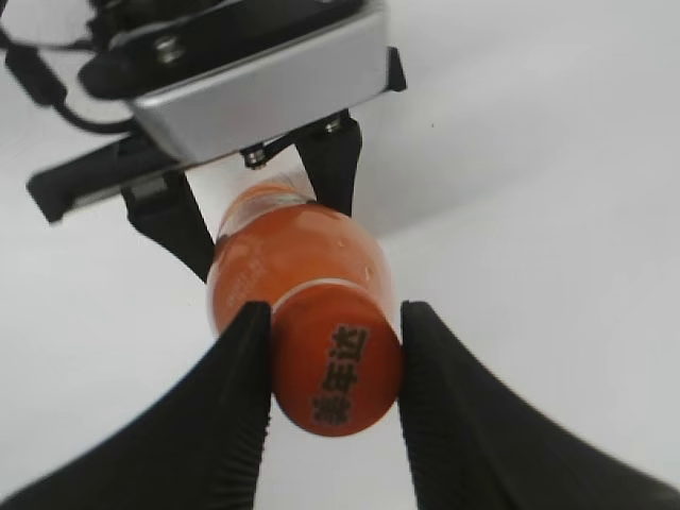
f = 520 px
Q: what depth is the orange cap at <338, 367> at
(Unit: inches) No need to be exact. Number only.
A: 4
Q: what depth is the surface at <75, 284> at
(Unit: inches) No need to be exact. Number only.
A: 13
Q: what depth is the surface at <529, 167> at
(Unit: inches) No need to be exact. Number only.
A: 14
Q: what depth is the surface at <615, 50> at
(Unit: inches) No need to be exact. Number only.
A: 14
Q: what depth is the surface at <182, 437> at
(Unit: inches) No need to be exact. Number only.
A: 3
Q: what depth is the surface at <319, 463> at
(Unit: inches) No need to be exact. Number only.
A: 15
